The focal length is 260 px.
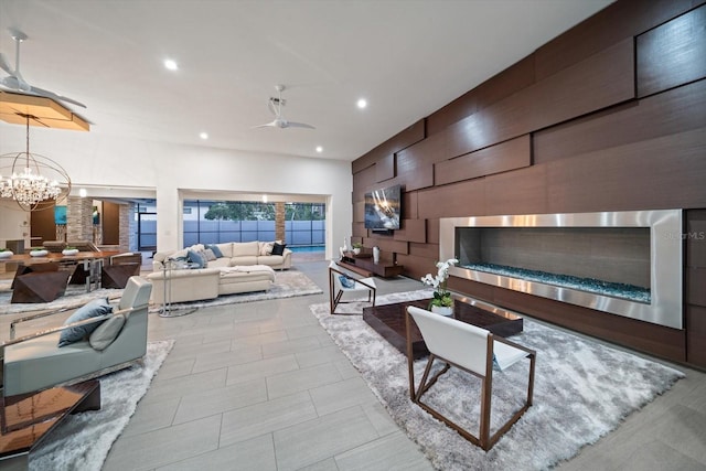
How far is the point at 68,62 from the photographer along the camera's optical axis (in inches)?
143

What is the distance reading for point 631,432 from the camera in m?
1.57

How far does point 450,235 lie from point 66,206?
1178 cm

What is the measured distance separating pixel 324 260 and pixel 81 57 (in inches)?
279

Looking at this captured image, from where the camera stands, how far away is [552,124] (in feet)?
10.5

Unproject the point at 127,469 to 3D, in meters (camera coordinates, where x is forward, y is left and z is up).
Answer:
(1.35, 1.19, -1.23)

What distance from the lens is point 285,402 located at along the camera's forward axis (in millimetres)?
1889

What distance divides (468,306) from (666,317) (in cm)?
167

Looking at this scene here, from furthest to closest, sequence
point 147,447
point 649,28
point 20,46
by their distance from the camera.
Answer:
point 20,46, point 649,28, point 147,447

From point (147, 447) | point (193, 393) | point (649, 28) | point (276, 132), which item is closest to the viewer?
point (147, 447)

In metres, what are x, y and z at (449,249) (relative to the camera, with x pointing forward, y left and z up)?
(4.69, -1.76, -0.26)

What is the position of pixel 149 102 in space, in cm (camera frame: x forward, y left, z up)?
(480, 380, 249)

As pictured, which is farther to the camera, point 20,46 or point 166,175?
point 166,175

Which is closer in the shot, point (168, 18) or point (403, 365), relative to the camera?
point (403, 365)

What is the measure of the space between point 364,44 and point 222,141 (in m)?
5.20

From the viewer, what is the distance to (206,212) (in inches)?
515

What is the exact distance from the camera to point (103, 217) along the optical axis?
10.2 metres

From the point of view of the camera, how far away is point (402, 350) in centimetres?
246

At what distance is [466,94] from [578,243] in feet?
9.57

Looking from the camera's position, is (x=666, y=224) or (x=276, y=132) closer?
(x=666, y=224)

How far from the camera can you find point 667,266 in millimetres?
2348

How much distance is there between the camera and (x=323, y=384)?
2.09 m

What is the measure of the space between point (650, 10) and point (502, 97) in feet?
4.91
